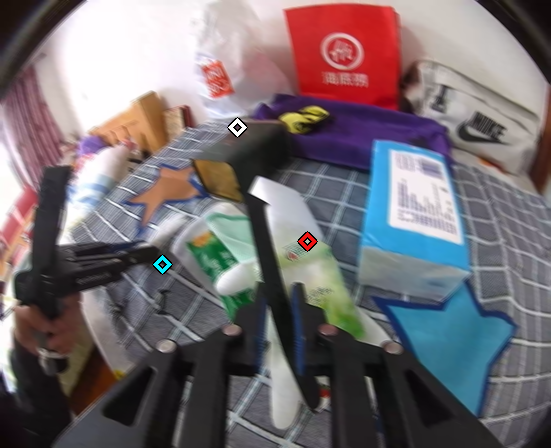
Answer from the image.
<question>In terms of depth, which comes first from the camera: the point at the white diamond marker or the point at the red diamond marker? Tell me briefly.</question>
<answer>Should be the point at the red diamond marker.</answer>
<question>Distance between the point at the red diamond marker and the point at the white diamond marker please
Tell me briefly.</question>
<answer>The distance is about 22.6 cm.</answer>
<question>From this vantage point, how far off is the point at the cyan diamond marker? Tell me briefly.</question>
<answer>About 21.5 cm.</answer>
